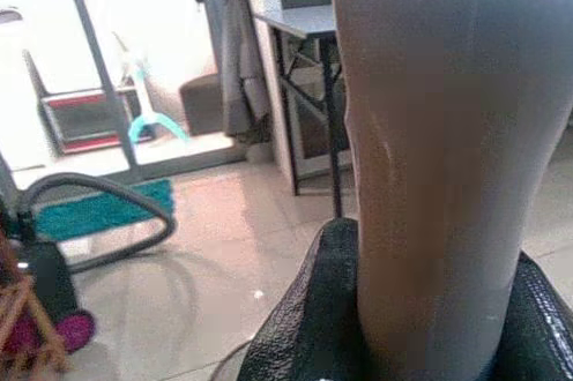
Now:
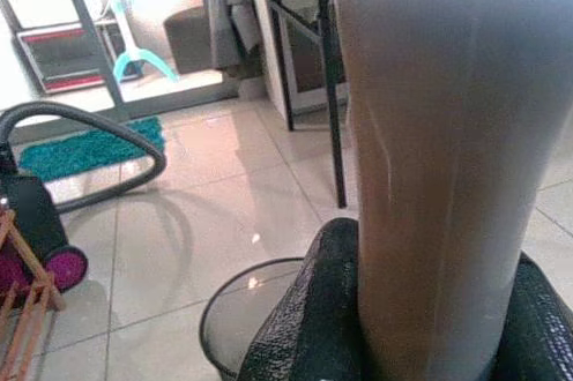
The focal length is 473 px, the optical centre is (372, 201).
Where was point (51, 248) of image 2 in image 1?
[62, 311]
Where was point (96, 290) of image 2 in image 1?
[102, 352]
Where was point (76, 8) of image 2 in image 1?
[100, 76]
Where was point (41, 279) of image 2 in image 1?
[50, 342]
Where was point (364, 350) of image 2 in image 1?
on the gripper
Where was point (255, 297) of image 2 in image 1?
hidden
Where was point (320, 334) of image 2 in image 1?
on the gripper
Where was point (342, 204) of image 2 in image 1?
hidden
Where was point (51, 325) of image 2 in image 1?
out of view
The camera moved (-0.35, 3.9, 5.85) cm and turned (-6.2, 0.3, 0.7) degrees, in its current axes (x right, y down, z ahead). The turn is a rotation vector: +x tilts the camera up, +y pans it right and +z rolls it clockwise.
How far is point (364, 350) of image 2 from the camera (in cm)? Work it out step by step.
Match in image 1: it moves with the camera, so can't triangulate
Depth ≈ 6.3 cm
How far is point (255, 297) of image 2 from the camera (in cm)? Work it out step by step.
Match in image 1: hidden, so can't triangulate
Depth ≈ 76.8 cm
